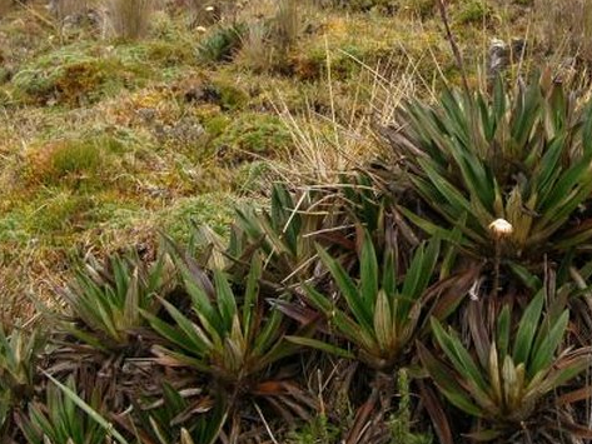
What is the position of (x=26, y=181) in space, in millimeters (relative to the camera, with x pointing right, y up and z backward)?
(-1470, 220, -5047)

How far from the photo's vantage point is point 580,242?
2.81m

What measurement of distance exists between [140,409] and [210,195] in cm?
198

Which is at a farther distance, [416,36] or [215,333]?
[416,36]

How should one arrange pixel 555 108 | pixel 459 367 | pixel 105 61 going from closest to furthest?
pixel 459 367, pixel 555 108, pixel 105 61

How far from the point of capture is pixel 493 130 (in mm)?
3061

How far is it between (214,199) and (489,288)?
6.69 ft

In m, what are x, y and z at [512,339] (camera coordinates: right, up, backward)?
(0.64, -0.35, -2.71)

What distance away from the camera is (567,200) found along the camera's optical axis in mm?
2757

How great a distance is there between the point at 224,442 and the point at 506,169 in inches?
48.7

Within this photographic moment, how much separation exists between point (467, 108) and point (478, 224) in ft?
1.70

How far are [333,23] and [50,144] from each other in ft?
9.24

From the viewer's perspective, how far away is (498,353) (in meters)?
2.59

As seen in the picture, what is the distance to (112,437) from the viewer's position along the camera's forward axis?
2832 millimetres

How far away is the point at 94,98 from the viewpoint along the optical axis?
6.39 meters

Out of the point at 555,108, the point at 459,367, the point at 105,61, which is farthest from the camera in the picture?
the point at 105,61

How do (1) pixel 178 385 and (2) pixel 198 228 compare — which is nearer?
(1) pixel 178 385

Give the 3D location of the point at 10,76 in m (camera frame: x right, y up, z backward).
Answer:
(-2.20, 1.12, -7.11)

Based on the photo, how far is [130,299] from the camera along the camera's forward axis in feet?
10.0

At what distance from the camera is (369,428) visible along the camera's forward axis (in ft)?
8.83

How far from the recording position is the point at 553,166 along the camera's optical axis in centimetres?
286

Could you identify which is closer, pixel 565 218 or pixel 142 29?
pixel 565 218

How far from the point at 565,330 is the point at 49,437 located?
61.3 inches
